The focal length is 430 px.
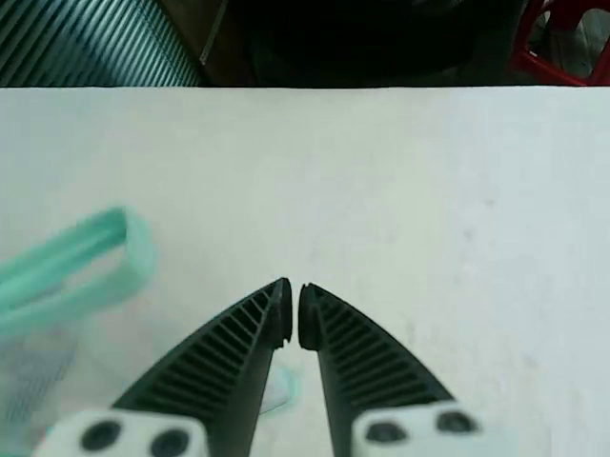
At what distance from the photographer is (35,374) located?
345 millimetres

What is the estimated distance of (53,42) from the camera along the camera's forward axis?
0.739 m

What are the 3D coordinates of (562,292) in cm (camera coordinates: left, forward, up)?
(-18.5, 30.6, -5.0)

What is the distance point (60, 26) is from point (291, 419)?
765mm

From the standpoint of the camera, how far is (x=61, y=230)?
40.1 cm

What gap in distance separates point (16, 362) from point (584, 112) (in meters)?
0.512

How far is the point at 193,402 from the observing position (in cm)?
8.7

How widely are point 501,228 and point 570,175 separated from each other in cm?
7.2

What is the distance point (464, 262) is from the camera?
0.327 m

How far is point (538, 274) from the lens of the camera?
0.314m

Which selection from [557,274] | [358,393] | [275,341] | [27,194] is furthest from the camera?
[27,194]

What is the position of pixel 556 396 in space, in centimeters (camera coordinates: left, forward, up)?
(-16.6, 28.0, -11.3)

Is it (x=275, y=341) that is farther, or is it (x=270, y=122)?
(x=270, y=122)

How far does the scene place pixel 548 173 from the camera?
0.346 meters

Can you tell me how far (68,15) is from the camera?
0.755 meters

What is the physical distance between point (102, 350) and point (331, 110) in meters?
0.285

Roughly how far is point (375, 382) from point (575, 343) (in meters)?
0.265

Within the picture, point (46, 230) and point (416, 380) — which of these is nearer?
point (416, 380)

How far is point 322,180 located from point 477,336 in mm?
173

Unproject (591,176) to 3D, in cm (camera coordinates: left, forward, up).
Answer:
(-22.8, 33.9, 3.5)

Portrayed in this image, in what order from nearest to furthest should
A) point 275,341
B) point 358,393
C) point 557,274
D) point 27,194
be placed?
point 358,393 → point 275,341 → point 557,274 → point 27,194

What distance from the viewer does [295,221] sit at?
36.6 cm
